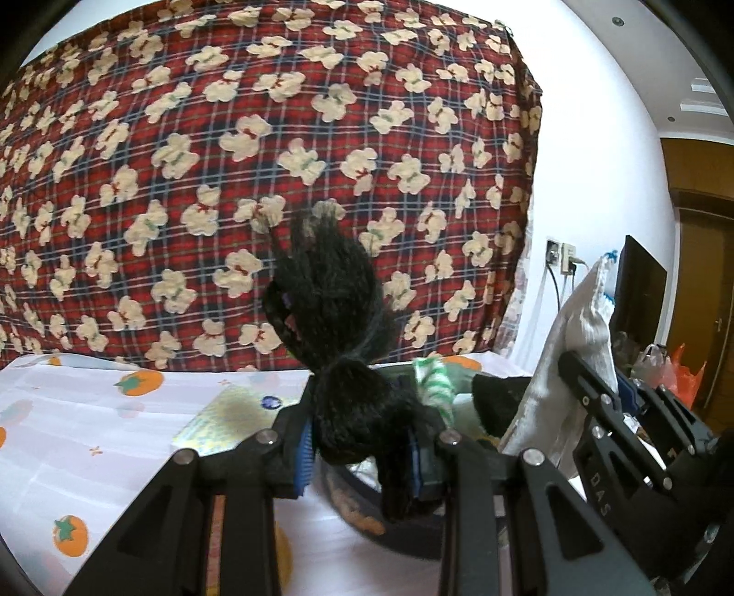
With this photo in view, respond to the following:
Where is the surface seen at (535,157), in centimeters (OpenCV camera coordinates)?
(38.0, -33.9, 44.7)

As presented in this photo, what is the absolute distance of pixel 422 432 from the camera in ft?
0.27

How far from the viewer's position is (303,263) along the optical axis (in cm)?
10.5

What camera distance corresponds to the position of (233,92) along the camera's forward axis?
293 millimetres

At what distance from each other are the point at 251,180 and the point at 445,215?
348mm

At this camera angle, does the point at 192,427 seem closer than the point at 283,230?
Yes

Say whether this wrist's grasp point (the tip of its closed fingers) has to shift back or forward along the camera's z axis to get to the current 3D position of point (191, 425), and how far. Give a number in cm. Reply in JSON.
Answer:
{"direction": "forward", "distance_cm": 8.8}

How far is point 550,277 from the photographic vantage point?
0.66 m

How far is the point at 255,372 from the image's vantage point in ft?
1.50

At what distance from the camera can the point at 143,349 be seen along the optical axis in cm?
37.4

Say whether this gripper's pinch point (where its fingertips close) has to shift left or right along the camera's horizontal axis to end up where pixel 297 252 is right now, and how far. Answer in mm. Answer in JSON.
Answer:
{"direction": "left", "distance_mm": 24}

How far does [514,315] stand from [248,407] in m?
0.57

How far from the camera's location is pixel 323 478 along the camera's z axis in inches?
9.15

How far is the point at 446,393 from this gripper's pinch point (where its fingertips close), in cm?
21.0

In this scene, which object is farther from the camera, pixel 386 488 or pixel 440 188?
pixel 440 188

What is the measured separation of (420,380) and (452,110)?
19.40 inches

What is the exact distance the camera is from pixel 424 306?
541 millimetres

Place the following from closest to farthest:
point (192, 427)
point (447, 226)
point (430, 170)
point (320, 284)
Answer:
point (320, 284), point (192, 427), point (430, 170), point (447, 226)

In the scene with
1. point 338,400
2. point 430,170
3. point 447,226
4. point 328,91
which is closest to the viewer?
point 338,400

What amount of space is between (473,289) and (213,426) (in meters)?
0.54

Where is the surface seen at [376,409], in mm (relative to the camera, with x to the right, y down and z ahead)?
(5, 30, 84)

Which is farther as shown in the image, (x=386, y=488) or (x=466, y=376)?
(x=466, y=376)

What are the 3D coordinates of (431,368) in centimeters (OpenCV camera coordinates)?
(9.7, 7.4, 36.4)

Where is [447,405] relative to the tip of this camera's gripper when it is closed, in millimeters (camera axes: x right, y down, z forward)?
(96, 65, 152)

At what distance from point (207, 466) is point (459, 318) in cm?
57.3

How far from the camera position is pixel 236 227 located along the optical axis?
0.37 m

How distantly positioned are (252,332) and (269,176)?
0.823 ft
